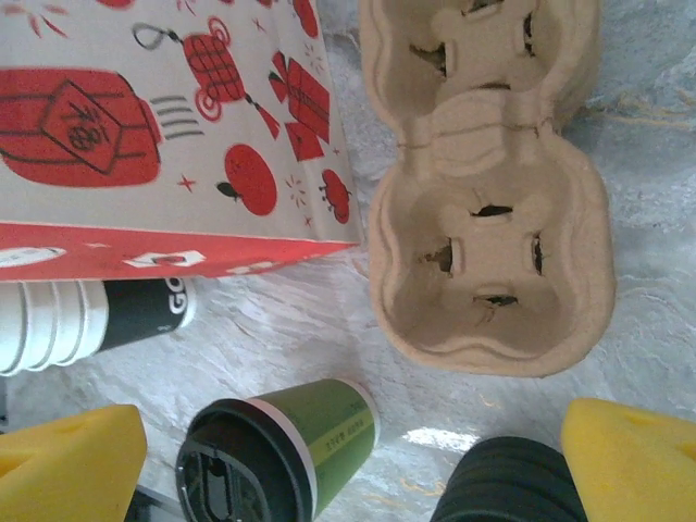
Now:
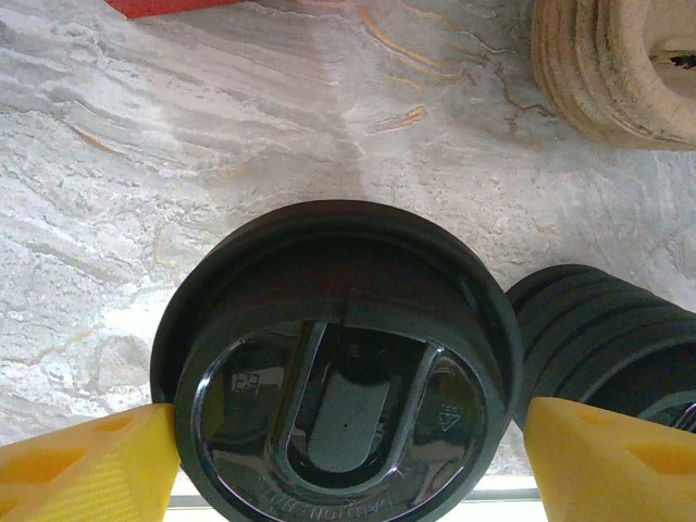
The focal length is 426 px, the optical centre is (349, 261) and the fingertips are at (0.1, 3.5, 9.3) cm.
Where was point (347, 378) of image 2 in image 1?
[213, 473]
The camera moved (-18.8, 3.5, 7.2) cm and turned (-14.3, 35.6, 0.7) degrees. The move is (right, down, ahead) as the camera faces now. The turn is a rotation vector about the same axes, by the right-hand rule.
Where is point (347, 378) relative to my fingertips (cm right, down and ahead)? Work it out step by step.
Match in image 1: (213, 473)
Lens distortion: small
Without the rotation = (213, 473) rotated by (14.3, -35.6, -0.7) degrees = (-167, 429)
Shift in x = -167 - 347 = -514 px
Pixels from centre = -167 - 349 = -516 px
Depth = (focal length * move right - pixels from centre * move ahead) / shift = (426 * (-18.8) - (-516) * 7.2) / (-514) = (-8008.8 - (-3715.2)) / (-514) = -4293.6 / (-514) = 8.4 cm
Right of the camera = (x - centre x) * depth / focal length = (347 - 349) * 8.4 / 426 = 0.0 cm
Down from the camera = (y - centre y) * depth / focal length = (378 - 261) * 8.4 / 426 = 2.3 cm
From the fingertips = (right, down, depth) - fingertips = (0.0, 2.3, 8.4) - (0.1, 3.5, 9.3) = (-0.1, -1.2, -0.9) cm
Between the fingers? maybe
